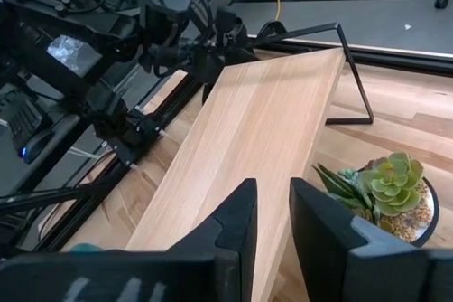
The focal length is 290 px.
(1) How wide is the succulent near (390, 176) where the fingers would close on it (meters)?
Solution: 0.060m
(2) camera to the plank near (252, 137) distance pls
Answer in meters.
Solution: 0.347m
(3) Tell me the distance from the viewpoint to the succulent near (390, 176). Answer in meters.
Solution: 0.307m
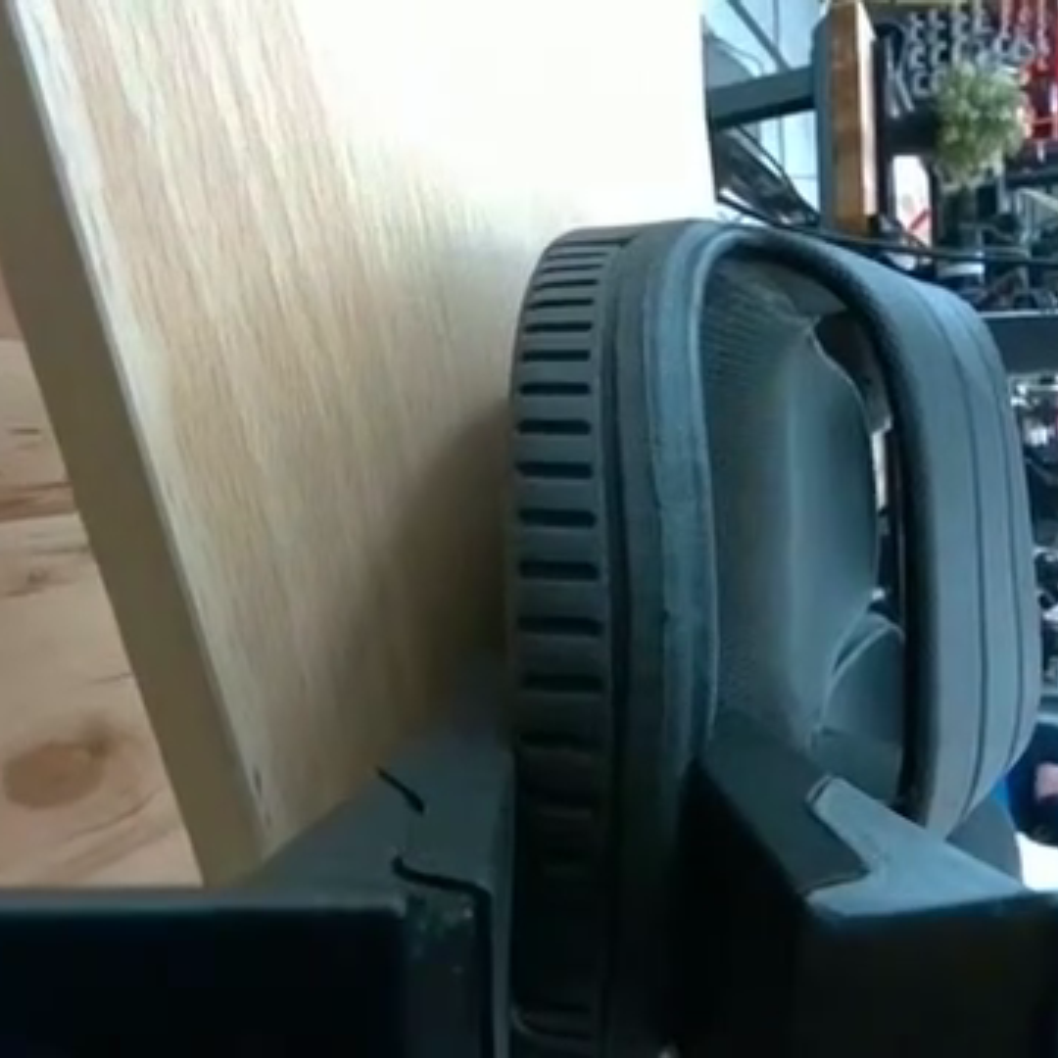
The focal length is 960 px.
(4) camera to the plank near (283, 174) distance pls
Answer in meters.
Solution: 0.106m
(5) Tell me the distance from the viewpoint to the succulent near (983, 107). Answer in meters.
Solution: 1.505m
